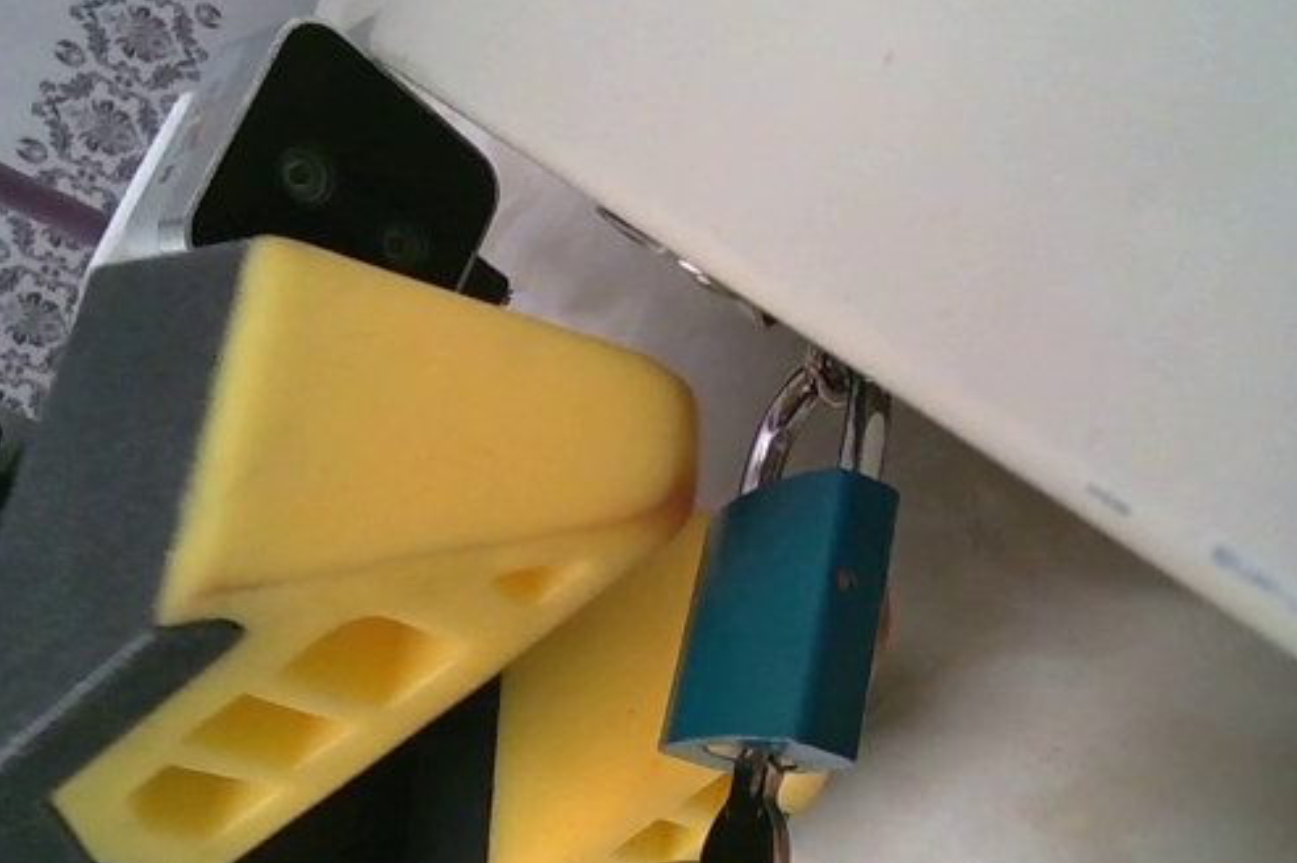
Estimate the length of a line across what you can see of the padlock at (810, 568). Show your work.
Actual size ~ 1.7 cm
Endpoints: (705, 546), (885, 585)
Size in pixels = sqrt((885 - 705)**2 + (585 - 546)**2) = 184 px
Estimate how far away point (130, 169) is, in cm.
60.7
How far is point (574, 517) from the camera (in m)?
0.077
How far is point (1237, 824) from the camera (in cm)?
11.3
